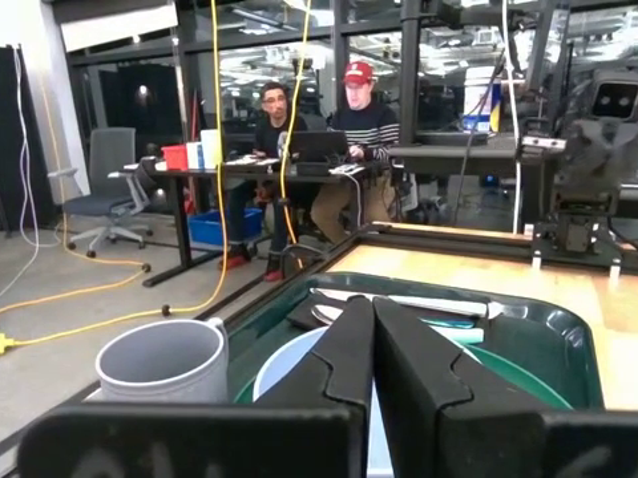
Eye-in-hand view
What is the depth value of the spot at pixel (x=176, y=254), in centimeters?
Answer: Somewhere near 337.5 centimeters.
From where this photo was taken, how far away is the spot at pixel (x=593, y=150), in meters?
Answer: About 0.559 meters.
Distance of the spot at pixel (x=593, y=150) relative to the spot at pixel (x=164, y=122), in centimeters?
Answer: Around 421.8 centimeters, point to point.
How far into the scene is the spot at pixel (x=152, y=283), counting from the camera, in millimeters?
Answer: 2806 millimeters from the camera.
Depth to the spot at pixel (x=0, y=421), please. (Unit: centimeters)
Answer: That's 159.2 centimeters.
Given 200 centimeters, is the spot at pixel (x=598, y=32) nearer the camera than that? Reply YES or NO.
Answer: NO.
